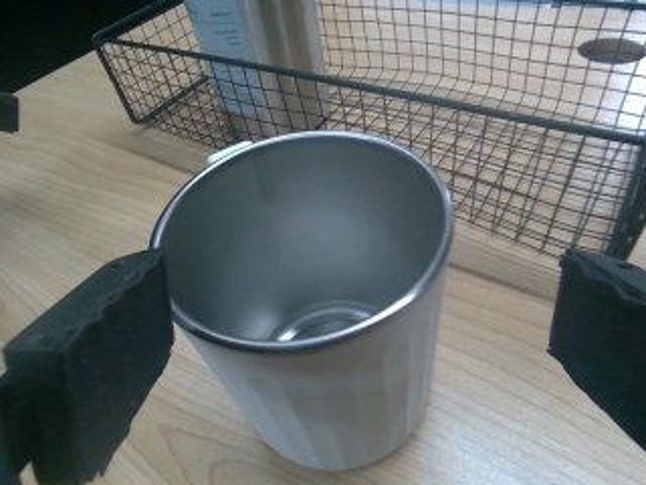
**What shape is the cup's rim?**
Round

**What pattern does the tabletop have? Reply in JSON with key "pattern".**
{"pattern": "wood grain"}

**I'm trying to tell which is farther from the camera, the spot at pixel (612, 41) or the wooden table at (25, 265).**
spot at pixel (612, 41)

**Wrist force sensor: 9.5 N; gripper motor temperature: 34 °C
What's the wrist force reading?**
9.5 N

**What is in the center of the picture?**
An empty cup

